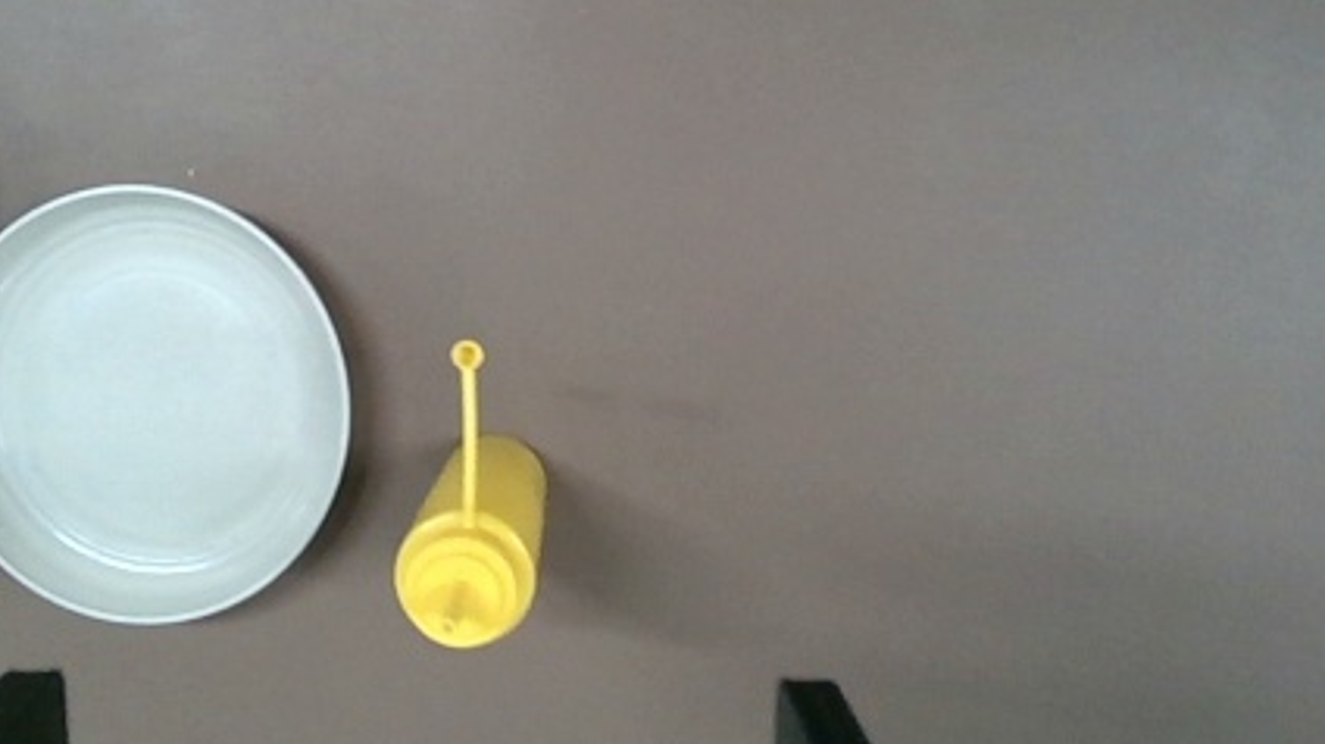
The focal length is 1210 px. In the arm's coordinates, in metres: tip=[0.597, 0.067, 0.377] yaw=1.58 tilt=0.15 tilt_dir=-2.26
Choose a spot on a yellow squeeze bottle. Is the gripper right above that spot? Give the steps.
Yellow squeeze bottle: at (464, 573)
Spot straight below the gripper: (575, 379)
Offset right in the picture ~ -0.030 m
Offset up in the picture ~ -0.050 m
Picture right, in the arm's axes = (cos(yaw), sin(yaw)) = (cos(1.58), sin(1.58)) = (-0.009, 1.000)
Picture up, in the arm's axes = (-sin(yaw), cos(yaw)) = (-1.000, -0.009)
Move = offset right * picture right + offset up * picture up = -0.030 * (-0.009, 1.000) + (-0.050) * (-1.000, -0.009) = (0.050, -0.030) m
New position = tip + move = (0.597, 0.067) + (0.050, -0.030) = (0.647, 0.037) m
Length of the move = sqrt(0.050**2 + (-0.030)**2) = 0.058 m
Lined up (within 0.02 m)? 0.058 >= 0.02, so no
